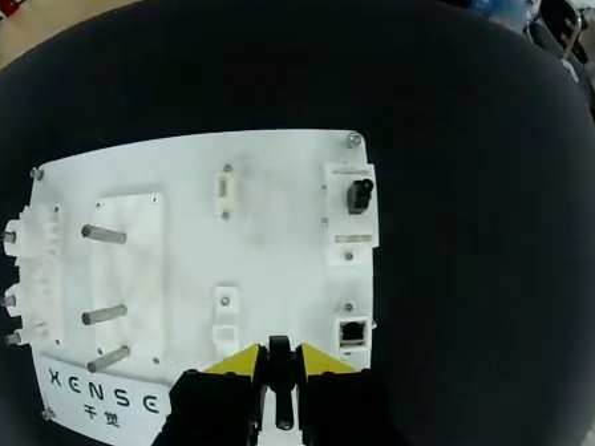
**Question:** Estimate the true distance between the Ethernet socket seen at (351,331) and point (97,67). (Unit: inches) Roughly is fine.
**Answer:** 13

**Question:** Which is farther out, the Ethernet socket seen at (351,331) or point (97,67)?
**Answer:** point (97,67)

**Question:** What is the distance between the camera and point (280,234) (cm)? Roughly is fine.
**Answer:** 18

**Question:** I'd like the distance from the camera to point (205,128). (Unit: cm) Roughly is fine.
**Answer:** 20

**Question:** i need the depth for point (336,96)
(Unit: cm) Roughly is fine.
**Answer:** 20

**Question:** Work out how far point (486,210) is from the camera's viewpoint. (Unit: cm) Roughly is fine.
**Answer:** 19

